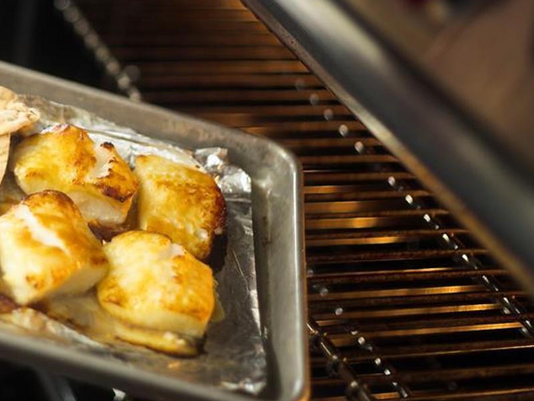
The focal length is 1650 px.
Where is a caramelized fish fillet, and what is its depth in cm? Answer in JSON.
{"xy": [77, 173], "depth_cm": 85.7}
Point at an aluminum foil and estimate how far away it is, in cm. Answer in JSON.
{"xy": [230, 269], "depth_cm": 84.9}
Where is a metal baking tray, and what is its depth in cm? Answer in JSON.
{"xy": [33, 348], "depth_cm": 72.9}
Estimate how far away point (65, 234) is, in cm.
80.9
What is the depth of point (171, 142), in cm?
93.5
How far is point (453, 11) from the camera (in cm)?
62.0
